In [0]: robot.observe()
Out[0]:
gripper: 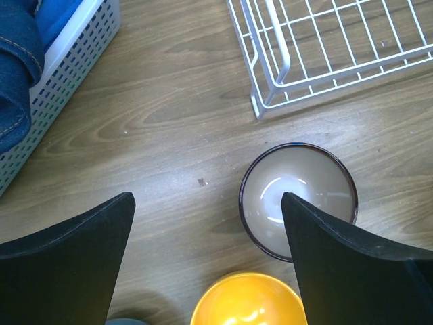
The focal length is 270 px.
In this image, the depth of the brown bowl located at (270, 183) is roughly 30.7 cm.
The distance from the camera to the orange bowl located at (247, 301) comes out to 28.2 cm.
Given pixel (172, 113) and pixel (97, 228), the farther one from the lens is pixel (172, 113).
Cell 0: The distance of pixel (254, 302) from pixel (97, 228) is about 23.1 cm.
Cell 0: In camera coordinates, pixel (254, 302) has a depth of 28.2 cm.
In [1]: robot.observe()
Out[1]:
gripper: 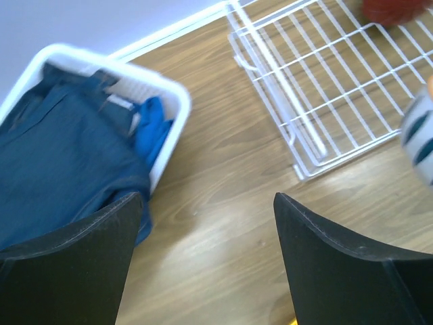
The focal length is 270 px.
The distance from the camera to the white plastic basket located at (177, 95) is 35.2 cm.
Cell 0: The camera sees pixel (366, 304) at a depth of 6.7 cm.
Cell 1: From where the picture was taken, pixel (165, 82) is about 35.8 cm away.
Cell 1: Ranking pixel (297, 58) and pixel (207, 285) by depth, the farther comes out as pixel (297, 58).
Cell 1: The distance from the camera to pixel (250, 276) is 38.3 cm.
